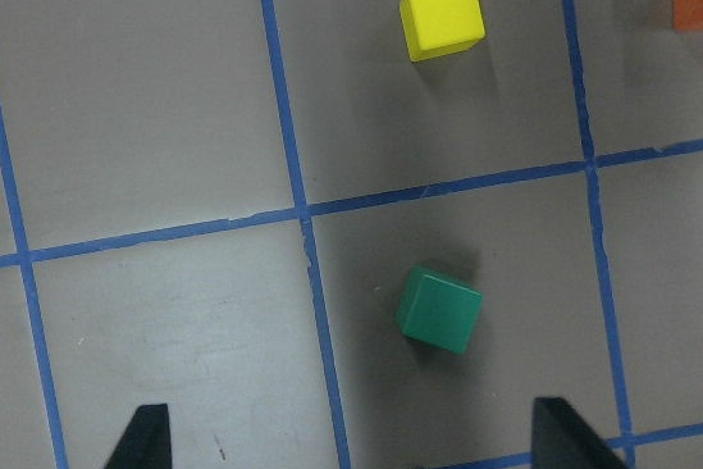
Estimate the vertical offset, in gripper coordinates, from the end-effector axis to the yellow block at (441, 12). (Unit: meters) It's 0.164 m up.
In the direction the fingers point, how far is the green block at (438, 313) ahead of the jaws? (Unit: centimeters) Approximately 28.3 cm.
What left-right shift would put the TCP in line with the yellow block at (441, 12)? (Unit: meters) From here, 0.089 m right.
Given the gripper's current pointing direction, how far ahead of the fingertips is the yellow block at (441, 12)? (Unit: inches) I'd say 11.8 in.
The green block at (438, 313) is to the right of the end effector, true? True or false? true
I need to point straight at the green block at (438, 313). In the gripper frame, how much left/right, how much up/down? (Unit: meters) The gripper should go 0.089 m right and 0.059 m down.
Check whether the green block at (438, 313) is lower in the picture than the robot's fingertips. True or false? False.
